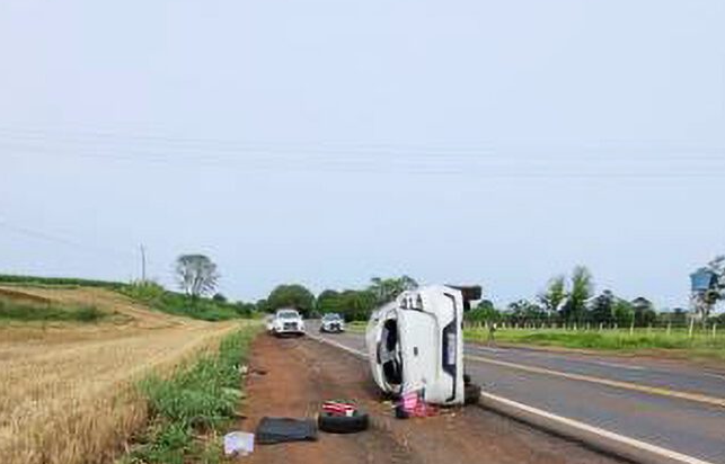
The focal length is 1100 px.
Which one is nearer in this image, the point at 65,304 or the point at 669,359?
the point at 669,359

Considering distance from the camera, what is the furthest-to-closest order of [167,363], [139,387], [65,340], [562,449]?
[65,340], [167,363], [139,387], [562,449]

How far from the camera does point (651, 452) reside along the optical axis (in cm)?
1173

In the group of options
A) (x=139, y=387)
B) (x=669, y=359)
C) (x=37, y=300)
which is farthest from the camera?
(x=37, y=300)

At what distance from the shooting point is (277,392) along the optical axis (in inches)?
806

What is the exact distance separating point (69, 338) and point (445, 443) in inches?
1649

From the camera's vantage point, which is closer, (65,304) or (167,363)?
(167,363)

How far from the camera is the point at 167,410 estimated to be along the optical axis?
14.1 m

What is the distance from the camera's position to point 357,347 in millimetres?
42835

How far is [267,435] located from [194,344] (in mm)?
26297

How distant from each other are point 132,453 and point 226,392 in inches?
259

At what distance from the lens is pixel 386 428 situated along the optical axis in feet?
48.3

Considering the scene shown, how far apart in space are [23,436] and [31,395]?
25.1 ft

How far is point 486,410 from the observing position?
16.9 meters

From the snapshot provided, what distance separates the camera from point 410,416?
15.9 meters

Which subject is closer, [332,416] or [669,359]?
[332,416]

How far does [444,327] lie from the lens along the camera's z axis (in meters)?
16.5

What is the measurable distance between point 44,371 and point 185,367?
434 centimetres

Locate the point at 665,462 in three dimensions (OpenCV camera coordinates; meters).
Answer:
(3.04, 2.31, 11.05)

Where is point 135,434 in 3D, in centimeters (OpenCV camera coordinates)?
(-253, 226, 1225)

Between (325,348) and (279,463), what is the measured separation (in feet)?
102

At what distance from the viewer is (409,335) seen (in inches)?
656

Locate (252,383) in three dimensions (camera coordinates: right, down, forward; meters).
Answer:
(-2.29, 3.14, 22.78)
